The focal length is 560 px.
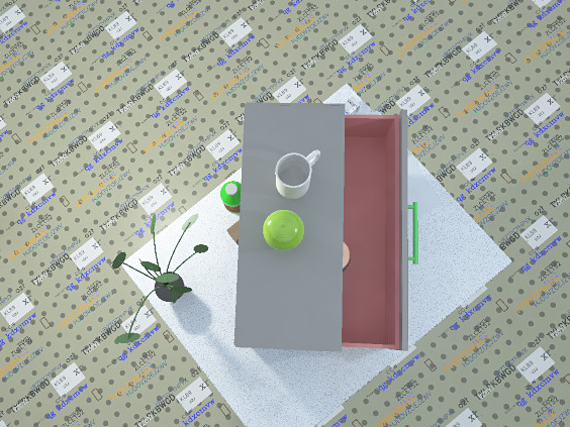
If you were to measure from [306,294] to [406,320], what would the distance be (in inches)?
7.75

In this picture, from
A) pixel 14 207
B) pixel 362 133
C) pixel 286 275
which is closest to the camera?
pixel 286 275

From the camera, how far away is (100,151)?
2.35 meters

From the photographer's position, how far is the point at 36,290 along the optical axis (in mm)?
2219

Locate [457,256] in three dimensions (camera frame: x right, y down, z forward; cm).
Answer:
(46.5, 11.9, 156.2)

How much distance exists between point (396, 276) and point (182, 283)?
598 millimetres

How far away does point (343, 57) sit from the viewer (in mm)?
2442

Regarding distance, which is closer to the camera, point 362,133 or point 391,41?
point 362,133

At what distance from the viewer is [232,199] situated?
4.845ft

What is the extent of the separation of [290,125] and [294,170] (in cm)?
9.6

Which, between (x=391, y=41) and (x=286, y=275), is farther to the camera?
(x=391, y=41)

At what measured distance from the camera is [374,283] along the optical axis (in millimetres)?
1243

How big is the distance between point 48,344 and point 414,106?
1.78 metres

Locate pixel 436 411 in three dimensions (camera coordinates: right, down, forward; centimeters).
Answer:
(56.7, 74.6, 212.8)

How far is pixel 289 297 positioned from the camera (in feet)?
3.58

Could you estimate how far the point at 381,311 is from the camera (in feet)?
4.03

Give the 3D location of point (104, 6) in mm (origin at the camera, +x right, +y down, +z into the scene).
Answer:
(-799, -916, 2496)

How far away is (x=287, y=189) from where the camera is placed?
1.07 m

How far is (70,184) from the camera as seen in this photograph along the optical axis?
231.8 centimetres

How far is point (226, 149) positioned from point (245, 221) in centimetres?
126.9

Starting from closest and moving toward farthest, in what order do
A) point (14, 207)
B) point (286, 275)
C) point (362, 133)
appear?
point (286, 275)
point (362, 133)
point (14, 207)

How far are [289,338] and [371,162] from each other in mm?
462
